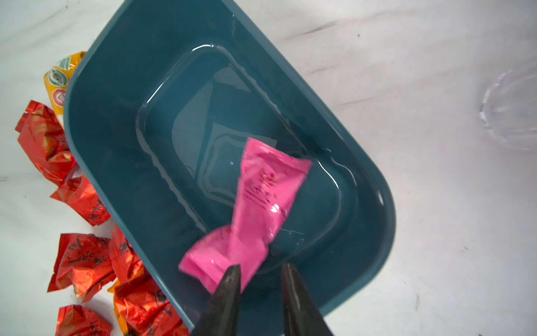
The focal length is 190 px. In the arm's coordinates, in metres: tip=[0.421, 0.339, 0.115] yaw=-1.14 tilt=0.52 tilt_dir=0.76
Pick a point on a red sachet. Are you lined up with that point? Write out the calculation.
Red sachet: at (82, 266)
Going straight down, the gripper lands at: (280, 227)
Gap right in the picture ≈ -0.191 m
Gap up in the picture ≈ -0.039 m
Picture right, in the arm's axes = (cos(yaw), sin(yaw)) = (cos(-1.14), sin(-1.14)) = (0.418, -0.909)
Picture up, in the arm's axes = (-sin(yaw), cos(yaw)) = (0.909, 0.418)
Move = gap right × picture right + gap up × picture up = -0.191 × (0.418, -0.909) + (-0.039) × (0.909, 0.418) = (-0.115, 0.157) m
Target = tip + move = (0.421, 0.339) + (-0.115, 0.157) = (0.306, 0.496) m
Distance to move = √((-0.115)² + 0.157²) = 0.195 m
Lined up (within 0.02 m)? 0.195 ≥ 0.02, so no
